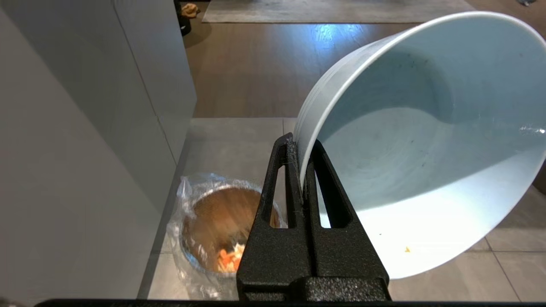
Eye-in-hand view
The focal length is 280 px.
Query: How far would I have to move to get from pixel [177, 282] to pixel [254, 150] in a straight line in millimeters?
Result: 520 millimetres
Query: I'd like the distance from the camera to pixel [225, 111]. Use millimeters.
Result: 1222 millimetres
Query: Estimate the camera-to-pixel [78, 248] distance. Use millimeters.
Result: 440 millimetres
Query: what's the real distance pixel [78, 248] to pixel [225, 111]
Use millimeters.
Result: 865 millimetres
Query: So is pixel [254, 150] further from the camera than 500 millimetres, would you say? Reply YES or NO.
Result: YES
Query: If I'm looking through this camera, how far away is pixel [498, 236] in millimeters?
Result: 845 millimetres
